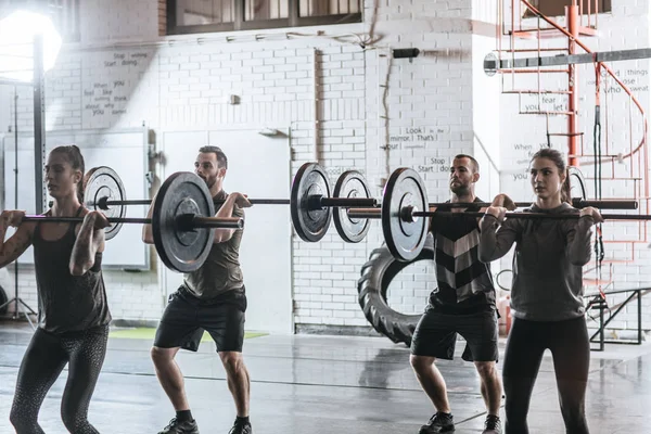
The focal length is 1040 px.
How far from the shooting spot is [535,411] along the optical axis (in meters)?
5.93

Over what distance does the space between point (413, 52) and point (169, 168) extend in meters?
2.57

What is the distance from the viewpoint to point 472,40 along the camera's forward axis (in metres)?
8.73

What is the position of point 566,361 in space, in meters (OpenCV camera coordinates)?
(0.93, 0.56, 4.02)

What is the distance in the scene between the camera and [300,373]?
7328 mm

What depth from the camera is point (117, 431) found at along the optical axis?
5.49 meters

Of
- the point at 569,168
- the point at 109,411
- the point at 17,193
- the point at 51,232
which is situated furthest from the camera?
the point at 17,193

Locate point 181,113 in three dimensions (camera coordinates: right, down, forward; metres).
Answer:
(-1.35, -0.98, 9.80)

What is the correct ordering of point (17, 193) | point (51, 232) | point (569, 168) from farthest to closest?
point (17, 193) > point (569, 168) > point (51, 232)

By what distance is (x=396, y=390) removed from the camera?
6.62 m

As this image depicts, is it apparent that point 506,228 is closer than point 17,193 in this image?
Yes

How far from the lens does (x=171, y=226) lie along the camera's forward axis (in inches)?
169

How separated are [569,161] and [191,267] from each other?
15.0ft

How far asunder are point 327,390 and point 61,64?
5123mm

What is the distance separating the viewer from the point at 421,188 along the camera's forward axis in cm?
499

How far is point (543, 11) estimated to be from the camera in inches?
348

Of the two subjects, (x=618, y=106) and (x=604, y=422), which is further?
(x=618, y=106)

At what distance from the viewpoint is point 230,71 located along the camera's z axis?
9602 mm

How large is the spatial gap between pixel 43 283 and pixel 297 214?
4.67ft

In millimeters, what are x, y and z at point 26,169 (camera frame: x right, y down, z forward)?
(-2957, -467, 10297)

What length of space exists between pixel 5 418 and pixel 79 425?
6.78 ft

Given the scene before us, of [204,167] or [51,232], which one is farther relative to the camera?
[204,167]

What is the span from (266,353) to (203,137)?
7.83 ft
